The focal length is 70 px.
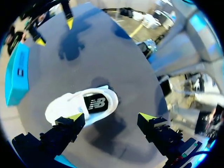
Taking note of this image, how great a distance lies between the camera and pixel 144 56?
0.321 meters

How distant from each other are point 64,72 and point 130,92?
28.4 cm

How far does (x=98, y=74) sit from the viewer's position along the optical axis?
0.924ft

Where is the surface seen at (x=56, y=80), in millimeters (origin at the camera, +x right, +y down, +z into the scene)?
(-239, -16, 256)

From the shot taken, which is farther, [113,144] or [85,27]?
[85,27]

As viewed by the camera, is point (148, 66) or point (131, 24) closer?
point (148, 66)

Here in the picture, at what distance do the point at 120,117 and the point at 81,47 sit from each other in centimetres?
34.1

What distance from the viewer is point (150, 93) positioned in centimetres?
29.8

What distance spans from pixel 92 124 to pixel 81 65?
24.0 cm

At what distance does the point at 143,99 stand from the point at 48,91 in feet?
1.371

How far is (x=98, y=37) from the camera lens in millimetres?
307

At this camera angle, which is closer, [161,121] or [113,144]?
[161,121]

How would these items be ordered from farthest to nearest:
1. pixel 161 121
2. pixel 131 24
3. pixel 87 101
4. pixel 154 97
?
1. pixel 131 24
2. pixel 154 97
3. pixel 87 101
4. pixel 161 121

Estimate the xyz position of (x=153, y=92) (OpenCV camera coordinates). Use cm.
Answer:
(18.7, 3.7, 30.0)

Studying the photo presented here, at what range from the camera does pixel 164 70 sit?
21.45 inches

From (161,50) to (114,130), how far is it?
0.673 metres

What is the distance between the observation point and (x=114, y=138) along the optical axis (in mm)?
253

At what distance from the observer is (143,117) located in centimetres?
8.6

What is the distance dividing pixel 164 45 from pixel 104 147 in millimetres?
785

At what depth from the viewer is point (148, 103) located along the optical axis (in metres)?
0.290

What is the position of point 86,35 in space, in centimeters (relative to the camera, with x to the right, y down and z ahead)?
(-12.5, -24.6, 30.3)

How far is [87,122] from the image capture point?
17.2 centimetres

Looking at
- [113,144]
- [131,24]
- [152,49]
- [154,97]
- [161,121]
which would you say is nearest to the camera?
[161,121]
